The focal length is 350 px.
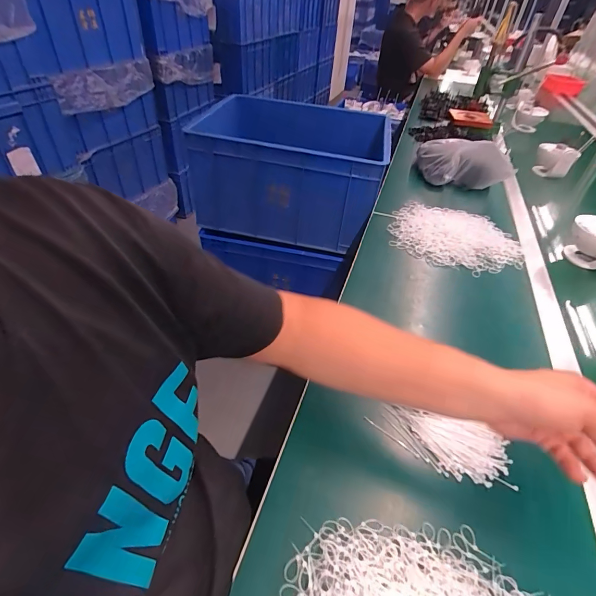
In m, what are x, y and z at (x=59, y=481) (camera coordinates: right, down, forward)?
(-0.123, 0.094, 0.182)

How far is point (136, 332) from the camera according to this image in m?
0.24

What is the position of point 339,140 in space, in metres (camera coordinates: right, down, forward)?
(0.152, -0.570, 1.276)

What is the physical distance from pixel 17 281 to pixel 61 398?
66 millimetres

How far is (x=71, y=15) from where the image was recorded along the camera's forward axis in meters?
1.25

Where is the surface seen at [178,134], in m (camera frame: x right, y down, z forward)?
(-0.654, -0.897, 1.931)

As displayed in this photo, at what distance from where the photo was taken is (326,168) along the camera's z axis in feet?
2.91

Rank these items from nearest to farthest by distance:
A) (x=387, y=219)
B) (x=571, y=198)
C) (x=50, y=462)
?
(x=50, y=462) < (x=387, y=219) < (x=571, y=198)

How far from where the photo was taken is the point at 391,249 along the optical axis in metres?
0.78

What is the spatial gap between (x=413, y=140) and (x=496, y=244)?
2.425ft

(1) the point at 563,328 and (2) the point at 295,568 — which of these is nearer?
(2) the point at 295,568

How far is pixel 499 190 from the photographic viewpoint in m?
0.99

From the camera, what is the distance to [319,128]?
4.124 ft

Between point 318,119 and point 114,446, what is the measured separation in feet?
4.10

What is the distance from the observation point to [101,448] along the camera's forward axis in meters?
0.21

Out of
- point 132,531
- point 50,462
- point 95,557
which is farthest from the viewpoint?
point 132,531

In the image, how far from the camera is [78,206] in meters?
0.22

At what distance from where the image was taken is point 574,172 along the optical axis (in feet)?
5.22

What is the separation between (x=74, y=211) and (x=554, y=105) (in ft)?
8.95

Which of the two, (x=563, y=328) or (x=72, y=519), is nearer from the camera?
(x=72, y=519)

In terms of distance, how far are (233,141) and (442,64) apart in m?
2.04

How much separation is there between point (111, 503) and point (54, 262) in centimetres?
14.6

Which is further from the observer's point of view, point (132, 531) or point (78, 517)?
point (132, 531)
